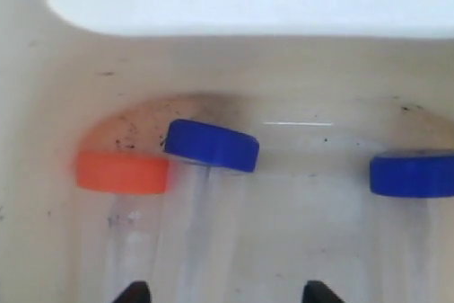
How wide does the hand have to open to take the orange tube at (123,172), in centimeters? 1.5 cm
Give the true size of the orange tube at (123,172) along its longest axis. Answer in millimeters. 35 mm
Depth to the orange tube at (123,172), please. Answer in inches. 6.2 in
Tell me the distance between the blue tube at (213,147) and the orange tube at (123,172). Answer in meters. 0.034 m
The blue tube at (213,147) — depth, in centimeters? 15.4 cm
